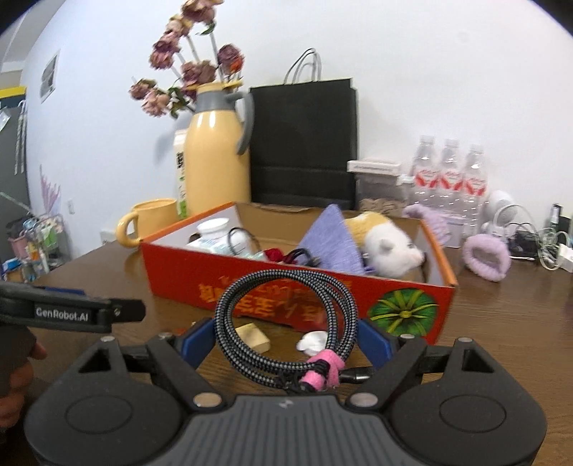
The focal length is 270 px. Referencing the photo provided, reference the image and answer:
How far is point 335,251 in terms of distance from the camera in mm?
273

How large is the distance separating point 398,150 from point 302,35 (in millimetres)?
395

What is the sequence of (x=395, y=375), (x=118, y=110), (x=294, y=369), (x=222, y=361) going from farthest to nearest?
(x=118, y=110) > (x=222, y=361) > (x=294, y=369) > (x=395, y=375)

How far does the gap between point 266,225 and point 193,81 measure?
366 mm

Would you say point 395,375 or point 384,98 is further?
point 384,98

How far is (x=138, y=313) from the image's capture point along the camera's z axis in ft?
0.60

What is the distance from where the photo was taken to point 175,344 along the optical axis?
97 mm

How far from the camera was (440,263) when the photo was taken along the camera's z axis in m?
0.23

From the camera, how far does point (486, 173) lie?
1.490 ft

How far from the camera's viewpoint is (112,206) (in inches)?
39.98

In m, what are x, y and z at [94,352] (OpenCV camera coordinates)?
(-0.065, 0.032, 0.069)

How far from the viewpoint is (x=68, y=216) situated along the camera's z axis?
4.096 ft

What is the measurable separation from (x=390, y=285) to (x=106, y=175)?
49.28 inches

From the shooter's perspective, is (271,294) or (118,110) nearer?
(271,294)

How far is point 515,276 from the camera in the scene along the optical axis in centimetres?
33.6

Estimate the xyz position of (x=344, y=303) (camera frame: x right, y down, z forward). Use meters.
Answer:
(0.031, 0.024, 0.141)

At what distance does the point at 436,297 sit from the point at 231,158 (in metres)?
0.42

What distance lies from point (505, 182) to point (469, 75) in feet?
0.90

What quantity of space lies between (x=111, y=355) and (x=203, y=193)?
17.75 inches

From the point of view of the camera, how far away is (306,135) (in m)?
0.52

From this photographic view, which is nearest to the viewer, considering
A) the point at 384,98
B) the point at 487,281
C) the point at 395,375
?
the point at 395,375

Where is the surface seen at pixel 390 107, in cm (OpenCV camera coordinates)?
(24.2, -35.4, 51.9)

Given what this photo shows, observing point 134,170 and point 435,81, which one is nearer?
point 435,81
